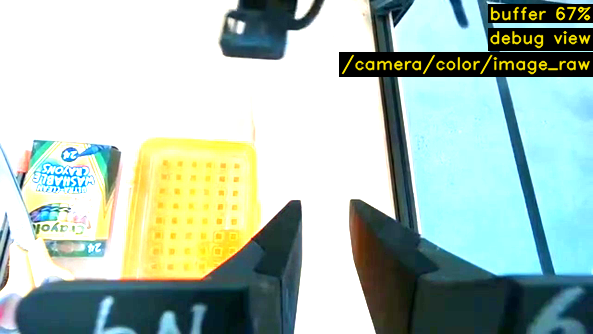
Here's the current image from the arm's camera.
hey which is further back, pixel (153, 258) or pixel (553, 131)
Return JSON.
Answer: {"value": "pixel (553, 131)"}
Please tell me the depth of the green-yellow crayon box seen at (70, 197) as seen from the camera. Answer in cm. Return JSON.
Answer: {"value_cm": 29.2}
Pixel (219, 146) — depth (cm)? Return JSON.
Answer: {"value_cm": 35.9}
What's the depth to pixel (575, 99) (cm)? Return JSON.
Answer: {"value_cm": 170.8}
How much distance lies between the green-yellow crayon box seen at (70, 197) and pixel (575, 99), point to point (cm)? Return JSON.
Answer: {"value_cm": 235.5}
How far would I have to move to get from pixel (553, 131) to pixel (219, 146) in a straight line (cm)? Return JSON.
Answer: {"value_cm": 197.3}
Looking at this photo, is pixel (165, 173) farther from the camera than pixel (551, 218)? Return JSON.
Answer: {"value": false}
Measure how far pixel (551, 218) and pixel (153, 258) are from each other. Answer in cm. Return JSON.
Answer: {"value_cm": 185.5}
